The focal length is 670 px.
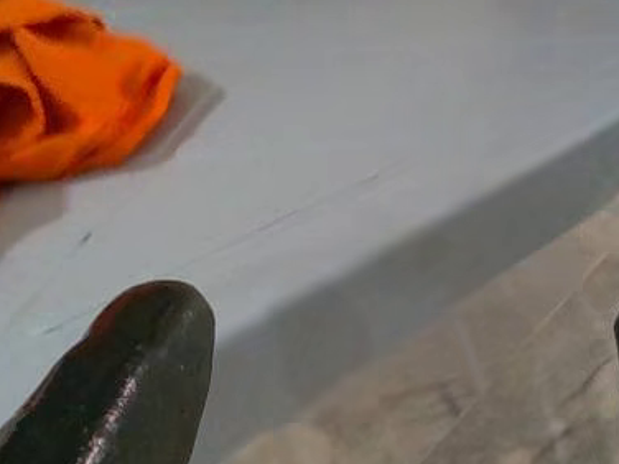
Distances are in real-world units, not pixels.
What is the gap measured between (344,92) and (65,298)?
16.4 centimetres

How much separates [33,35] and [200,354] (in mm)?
225

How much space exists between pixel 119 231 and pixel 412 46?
19.8 cm

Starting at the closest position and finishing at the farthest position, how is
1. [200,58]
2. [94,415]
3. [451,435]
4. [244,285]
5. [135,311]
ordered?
[94,415] → [135,311] → [244,285] → [200,58] → [451,435]

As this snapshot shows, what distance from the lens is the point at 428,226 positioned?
0.22 metres

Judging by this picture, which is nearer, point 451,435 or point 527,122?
point 527,122

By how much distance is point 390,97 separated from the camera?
30.4 centimetres

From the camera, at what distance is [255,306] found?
189 mm

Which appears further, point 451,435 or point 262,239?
point 451,435

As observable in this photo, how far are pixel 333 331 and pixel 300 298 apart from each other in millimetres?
16

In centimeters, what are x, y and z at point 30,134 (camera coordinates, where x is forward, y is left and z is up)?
(25.1, 9.7, 3.4)

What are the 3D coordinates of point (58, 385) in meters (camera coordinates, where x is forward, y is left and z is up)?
(0.072, 0.026, -0.016)

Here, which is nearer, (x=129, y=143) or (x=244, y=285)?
(x=244, y=285)

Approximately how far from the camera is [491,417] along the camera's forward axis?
1057mm

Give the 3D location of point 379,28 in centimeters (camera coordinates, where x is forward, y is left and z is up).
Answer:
(39.0, -4.1, 11.5)

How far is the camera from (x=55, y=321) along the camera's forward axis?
7.64 inches

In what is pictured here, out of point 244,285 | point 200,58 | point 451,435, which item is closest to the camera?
point 244,285

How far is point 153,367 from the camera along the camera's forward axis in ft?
0.26

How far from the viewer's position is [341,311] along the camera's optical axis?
0.20 metres

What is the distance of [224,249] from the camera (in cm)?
21.6

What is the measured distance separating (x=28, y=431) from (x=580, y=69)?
0.30 m

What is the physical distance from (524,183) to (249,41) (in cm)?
20.7

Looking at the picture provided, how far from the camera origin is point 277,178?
0.25m
